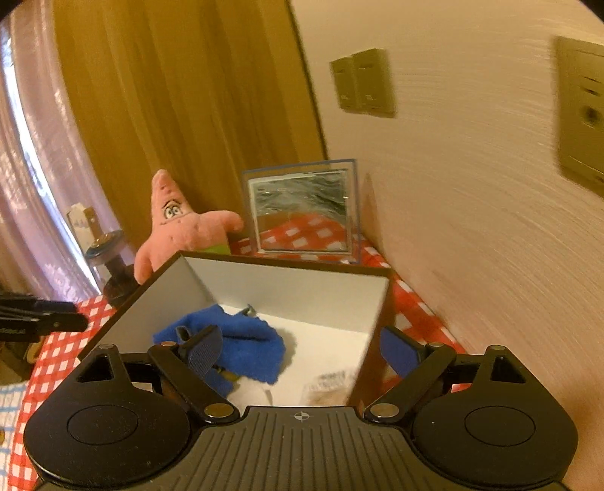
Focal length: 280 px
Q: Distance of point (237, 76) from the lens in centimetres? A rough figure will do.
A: 47 centimetres
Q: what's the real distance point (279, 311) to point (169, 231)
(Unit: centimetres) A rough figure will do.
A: 25 centimetres
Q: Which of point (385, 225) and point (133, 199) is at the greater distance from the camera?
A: point (133, 199)
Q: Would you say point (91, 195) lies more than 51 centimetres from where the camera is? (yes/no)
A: yes
